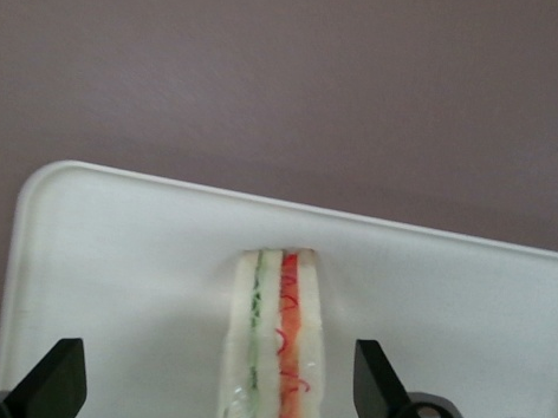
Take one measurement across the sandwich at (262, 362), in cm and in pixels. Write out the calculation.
Physical size: about 5.2 cm
Opposite edges: (222, 362), (323, 363)
Size in the image = sqrt((323 - 222)^2 + (363 - 362)^2) = 101 px
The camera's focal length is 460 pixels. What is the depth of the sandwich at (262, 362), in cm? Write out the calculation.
Depth = focal length * physical size / size in the image = 460 * 5.2 / 101 = 23.7 cm
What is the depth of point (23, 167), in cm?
29.4
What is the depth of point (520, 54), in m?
0.283
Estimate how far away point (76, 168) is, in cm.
29.1
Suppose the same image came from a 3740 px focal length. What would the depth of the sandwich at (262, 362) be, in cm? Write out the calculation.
Depth = focal length * physical size / size in the image = 3740 * 5.2 / 101 = 192.6 cm
